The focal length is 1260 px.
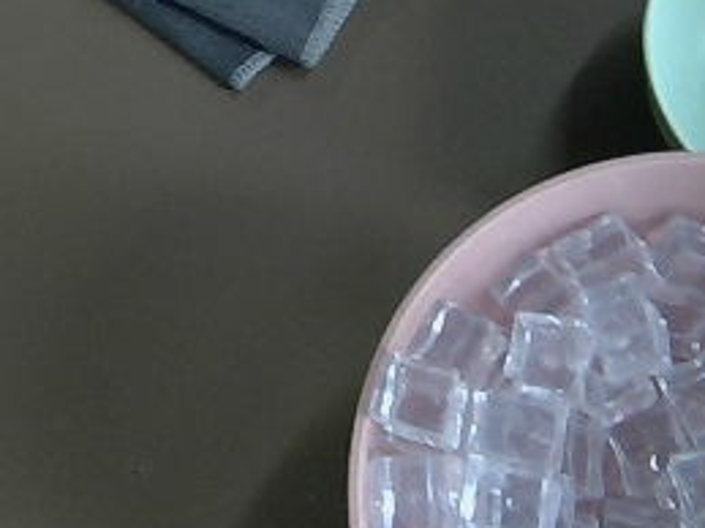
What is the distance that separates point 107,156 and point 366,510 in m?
0.195

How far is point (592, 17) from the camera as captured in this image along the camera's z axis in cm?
49.8

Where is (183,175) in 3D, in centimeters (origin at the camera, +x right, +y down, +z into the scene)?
(-6.5, -3.4, 48.3)

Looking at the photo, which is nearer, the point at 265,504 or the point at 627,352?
the point at 627,352

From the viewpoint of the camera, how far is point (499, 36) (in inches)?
19.54

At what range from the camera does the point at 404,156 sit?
0.483 meters

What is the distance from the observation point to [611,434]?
1.314ft

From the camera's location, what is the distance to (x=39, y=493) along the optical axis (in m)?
0.451

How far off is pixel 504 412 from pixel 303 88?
0.550ft

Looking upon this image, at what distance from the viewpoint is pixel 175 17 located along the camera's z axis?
496mm

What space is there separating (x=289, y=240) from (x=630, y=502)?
153 millimetres

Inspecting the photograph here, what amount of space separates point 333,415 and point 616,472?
104 mm

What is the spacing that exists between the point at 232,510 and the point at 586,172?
0.566 ft

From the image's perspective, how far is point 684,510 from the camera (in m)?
0.399

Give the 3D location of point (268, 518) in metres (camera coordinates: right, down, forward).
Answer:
(-0.030, 0.088, 0.447)

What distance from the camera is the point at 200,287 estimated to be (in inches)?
18.52

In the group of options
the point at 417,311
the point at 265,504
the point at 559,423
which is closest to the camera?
the point at 417,311

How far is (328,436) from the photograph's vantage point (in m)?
0.455

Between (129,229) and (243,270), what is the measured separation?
4.7cm

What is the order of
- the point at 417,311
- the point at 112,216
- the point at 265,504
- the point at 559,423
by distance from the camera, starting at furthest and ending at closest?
the point at 112,216
the point at 265,504
the point at 559,423
the point at 417,311

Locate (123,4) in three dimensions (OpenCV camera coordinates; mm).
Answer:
(-93, -106, 501)

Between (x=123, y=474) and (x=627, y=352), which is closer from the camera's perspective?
(x=627, y=352)
